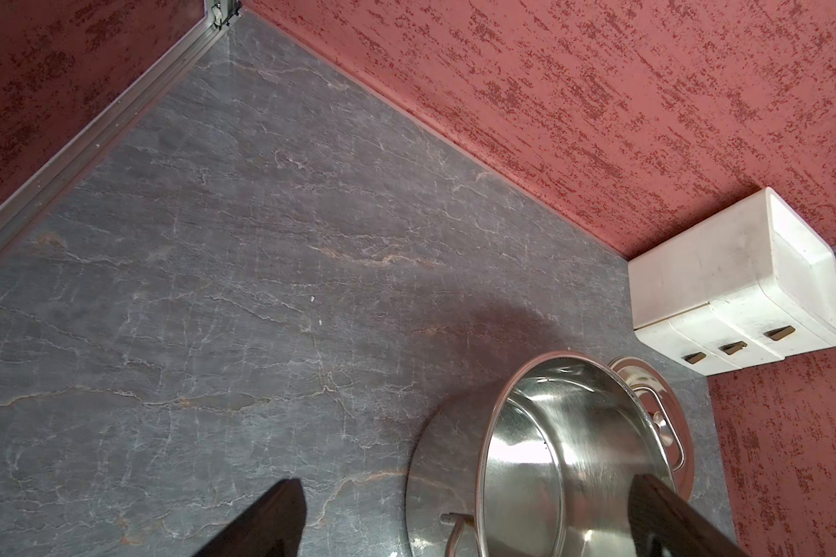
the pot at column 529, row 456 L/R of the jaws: right
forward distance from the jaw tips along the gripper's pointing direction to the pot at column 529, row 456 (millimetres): 275
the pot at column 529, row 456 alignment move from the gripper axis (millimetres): right 89, down 317
